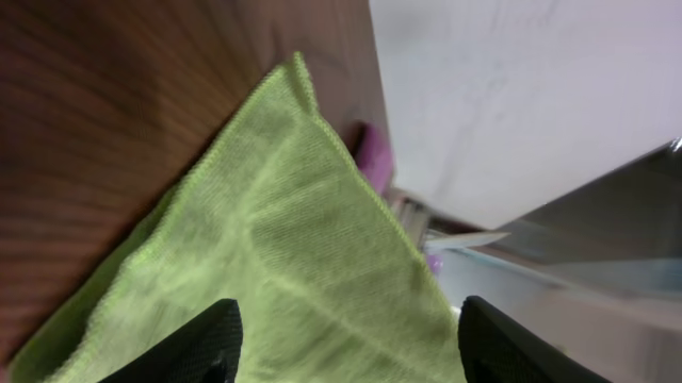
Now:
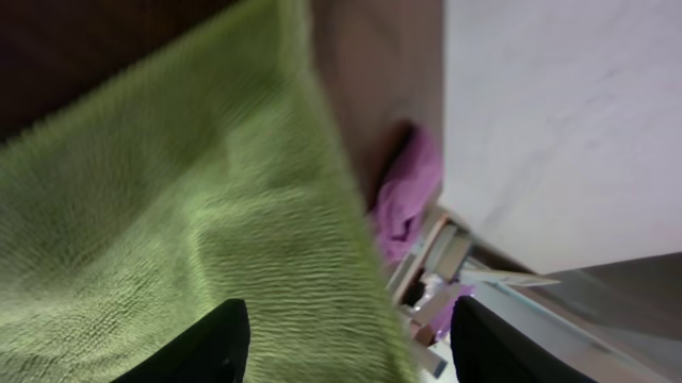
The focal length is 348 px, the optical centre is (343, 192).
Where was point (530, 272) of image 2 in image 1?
[482, 230]
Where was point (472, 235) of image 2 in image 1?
[428, 208]
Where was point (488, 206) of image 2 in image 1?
[436, 180]
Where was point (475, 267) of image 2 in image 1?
[436, 236]
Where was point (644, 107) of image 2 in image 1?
[525, 85]
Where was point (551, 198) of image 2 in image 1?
[483, 162]
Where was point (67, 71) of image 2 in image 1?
[197, 141]
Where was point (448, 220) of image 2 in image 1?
[406, 199]
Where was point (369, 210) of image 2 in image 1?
hidden
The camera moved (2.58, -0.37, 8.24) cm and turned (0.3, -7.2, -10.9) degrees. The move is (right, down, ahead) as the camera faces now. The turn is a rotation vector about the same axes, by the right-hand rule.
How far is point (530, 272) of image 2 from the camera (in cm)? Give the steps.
Match in image 1: (482, 230)
Lens distortion: small
Without the rotation = (482, 230) rotated by (-0.3, 7.2, 10.9) degrees = (525, 266)
Disparity in y = 266 - 272 = -6 px, too small to triangulate
Estimated depth ≈ 120.1 cm
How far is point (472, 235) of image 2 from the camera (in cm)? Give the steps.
Match in image 1: (428, 208)
Lens distortion: small
Without the rotation = (428, 208) rotated by (-0.3, 7.2, 10.9) degrees = (471, 231)
Disparity in y = 231 - 235 = -4 px, too small to triangulate
Estimated depth ≈ 115.1 cm
